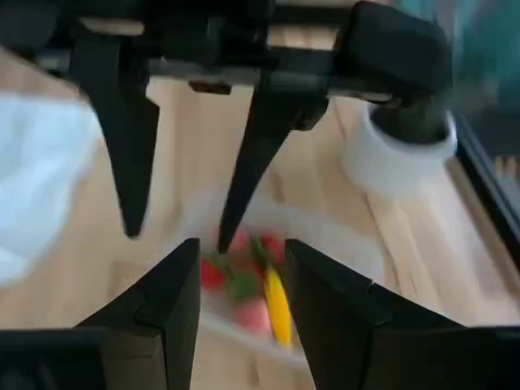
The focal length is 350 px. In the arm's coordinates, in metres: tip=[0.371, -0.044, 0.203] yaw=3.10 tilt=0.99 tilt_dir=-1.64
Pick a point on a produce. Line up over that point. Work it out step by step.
Produce: at (251, 314)
Spot straight below the gripper: (218, 374)
Error right in the image: about 0.028 m
Error up in the image: about 0.043 m
Image right, in the arm's axes = (cos(yaw), sin(yaw)) = (cos(3.10), sin(3.10)) = (-0.999, 0.042)
Image up, in the arm's axes = (-sin(yaw), cos(yaw)) = (-0.042, -0.999)
Move = error right * image right + error up * image up = 0.028 * (-0.999, 0.042) + 0.043 * (-0.042, -0.999) = (-0.030, -0.042) m
Target = tip + move = (0.371, -0.044) + (-0.030, -0.042) = (0.341, -0.086) m
Distance to move = sqrt((-0.030)^2 + (-0.042)^2) = 0.052 m
Already lined up (within 0.02 m)? 0.052 >= 0.02, so no
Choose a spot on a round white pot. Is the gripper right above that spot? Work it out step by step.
Round white pot: at (403, 152)
Spot straight below the gripper: (218, 374)
Error right in the image: about 0.187 m
Error up in the image: about 0.198 m
Image right, in the arm's axes = (cos(yaw), sin(yaw)) = (cos(3.10), sin(3.10)) = (-0.999, 0.042)
Image up, in the arm's axes = (-sin(yaw), cos(yaw)) = (-0.042, -0.999)
Move = error right * image right + error up * image up = 0.187 * (-0.999, 0.042) + 0.198 * (-0.042, -0.999) = (-0.195, -0.190) m
Target = tip + move = (0.371, -0.044) + (-0.195, -0.190) = (0.176, -0.234) m
Distance to move = sqrt((-0.195)^2 + (-0.190)^2) = 0.272 m
Lined up (within 0.02 m)? 0.272 >= 0.02, so no
